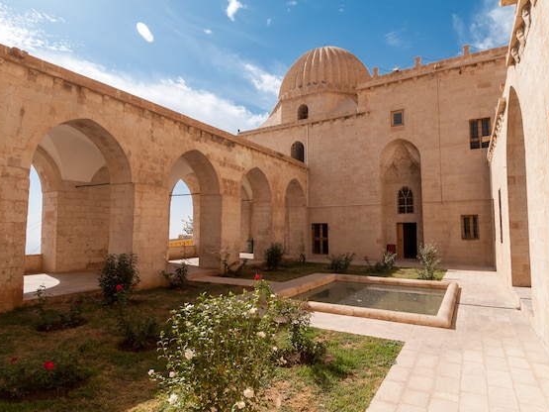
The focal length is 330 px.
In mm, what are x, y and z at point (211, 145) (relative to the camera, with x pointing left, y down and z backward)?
(2250, -2177, -11821)

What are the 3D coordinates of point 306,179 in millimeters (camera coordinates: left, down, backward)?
(-1801, -1482, -18486)

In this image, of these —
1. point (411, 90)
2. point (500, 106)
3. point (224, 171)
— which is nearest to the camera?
point (500, 106)

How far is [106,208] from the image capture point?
12496 millimetres

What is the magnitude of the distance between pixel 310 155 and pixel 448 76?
7.72 meters

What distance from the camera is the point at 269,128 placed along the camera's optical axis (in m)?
20.4

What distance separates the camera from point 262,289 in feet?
10.5

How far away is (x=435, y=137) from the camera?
15.3m

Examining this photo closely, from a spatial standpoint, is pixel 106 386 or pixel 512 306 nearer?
pixel 106 386

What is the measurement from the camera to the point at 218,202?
12.2 meters

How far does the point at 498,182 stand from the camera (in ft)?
31.8

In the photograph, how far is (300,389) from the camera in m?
3.44

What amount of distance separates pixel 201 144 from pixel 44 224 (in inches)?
234

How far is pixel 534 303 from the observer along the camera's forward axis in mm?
5168

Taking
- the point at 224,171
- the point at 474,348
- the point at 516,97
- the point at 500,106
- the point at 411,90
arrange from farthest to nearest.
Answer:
the point at 411,90
the point at 224,171
the point at 500,106
the point at 516,97
the point at 474,348

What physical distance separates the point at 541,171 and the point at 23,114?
9.15m

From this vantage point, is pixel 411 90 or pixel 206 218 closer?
pixel 206 218

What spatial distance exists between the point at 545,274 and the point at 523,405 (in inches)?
81.3

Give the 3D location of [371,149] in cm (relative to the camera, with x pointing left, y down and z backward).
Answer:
(-502, -294, -1684)

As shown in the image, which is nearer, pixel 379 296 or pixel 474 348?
pixel 474 348

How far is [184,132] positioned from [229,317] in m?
9.18

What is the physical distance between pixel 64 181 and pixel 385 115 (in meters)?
14.3

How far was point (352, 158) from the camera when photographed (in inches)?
682
